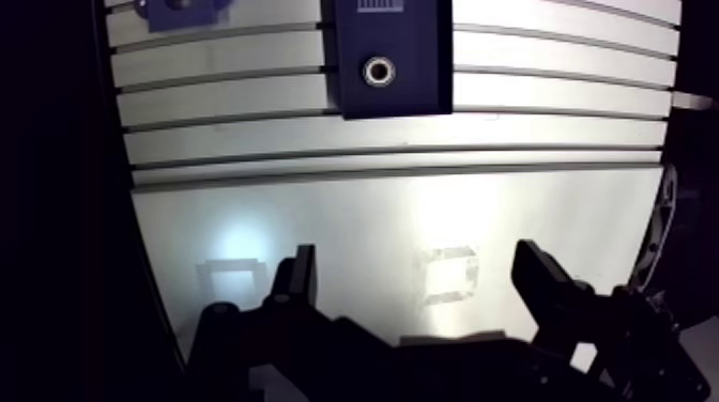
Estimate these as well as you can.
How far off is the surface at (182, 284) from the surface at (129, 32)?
My estimate is 34.3 cm.

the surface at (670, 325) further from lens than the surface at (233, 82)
yes

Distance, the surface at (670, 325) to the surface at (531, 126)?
227.9 cm or so.

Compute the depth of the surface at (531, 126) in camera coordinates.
About 49.0 cm.

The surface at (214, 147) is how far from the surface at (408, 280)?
Looks like 31.6 cm.

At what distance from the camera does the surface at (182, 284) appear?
Roughly 53.8 cm.

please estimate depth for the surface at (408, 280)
That's 56.7 cm.

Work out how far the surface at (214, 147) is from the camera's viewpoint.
The surface at (214, 147) sits about 47.1 cm away.

